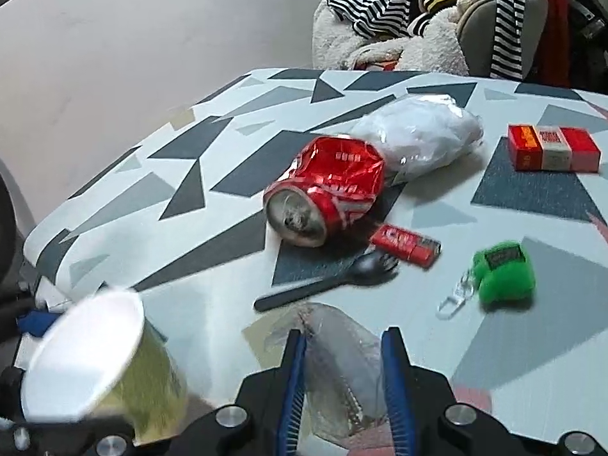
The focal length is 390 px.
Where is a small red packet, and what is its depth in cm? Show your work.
Pixel: (402, 245)
Opposite edges: (372, 233), (438, 257)
Size in the image = √((438 - 372)² + (257 - 233)²) = 70 px
Real size ≈ 5.2 cm
Distance from the camera = focal length × real size / size in the image = 390 × 5.2 / 70 = 29.0 cm
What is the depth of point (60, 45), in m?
0.860
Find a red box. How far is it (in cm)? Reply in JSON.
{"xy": [553, 147], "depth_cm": 32.1}
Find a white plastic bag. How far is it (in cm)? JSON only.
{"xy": [420, 136], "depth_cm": 31.0}
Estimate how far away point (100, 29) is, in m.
0.887
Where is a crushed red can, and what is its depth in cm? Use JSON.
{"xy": [328, 197], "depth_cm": 27.0}
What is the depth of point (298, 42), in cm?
113.1
